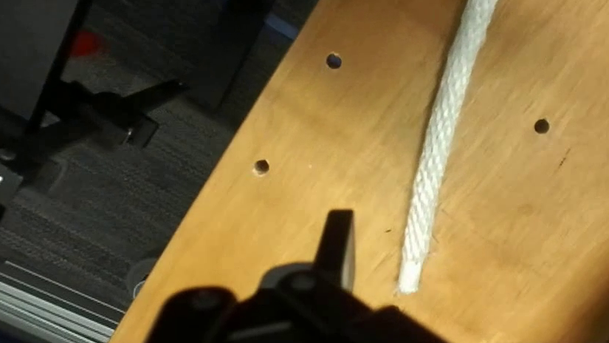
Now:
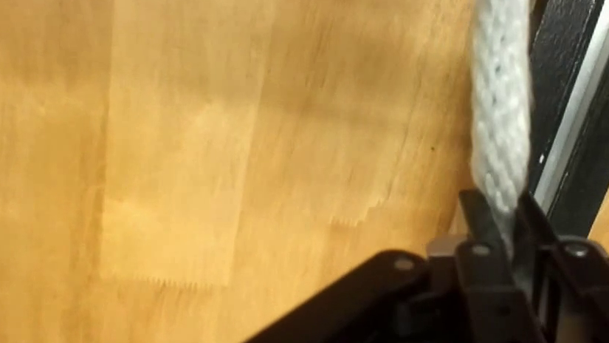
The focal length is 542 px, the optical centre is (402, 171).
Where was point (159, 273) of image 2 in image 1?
out of view
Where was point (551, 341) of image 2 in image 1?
on the gripper
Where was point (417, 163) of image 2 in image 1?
out of view
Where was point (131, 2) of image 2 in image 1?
out of view
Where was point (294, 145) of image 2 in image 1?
out of view
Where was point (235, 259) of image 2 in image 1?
out of view
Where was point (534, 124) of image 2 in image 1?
out of view
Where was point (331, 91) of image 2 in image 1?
out of view
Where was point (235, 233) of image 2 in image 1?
out of view
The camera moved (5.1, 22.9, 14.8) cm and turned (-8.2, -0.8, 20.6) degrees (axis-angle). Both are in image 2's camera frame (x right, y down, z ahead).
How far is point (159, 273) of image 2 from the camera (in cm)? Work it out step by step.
In image 1: out of view, so can't triangulate
Estimated depth: about 34.2 cm
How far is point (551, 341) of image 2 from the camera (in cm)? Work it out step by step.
In image 1: it moves with the camera, so can't triangulate
Estimated depth: about 12.8 cm
